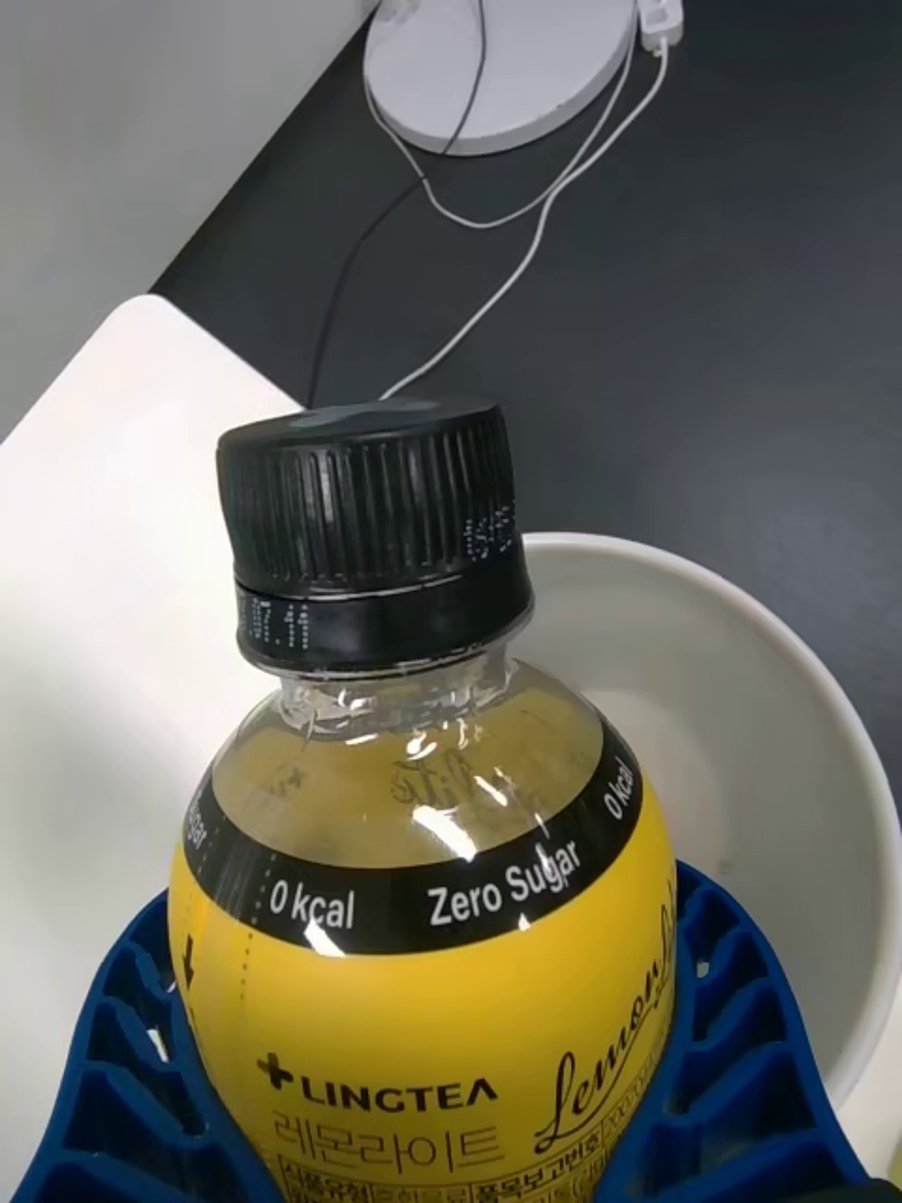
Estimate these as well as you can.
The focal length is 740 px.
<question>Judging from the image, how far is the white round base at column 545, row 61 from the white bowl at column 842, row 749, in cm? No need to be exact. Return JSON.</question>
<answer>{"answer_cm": 164}</answer>
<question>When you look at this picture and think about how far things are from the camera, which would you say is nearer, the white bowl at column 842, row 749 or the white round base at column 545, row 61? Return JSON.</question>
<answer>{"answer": "white bowl"}</answer>
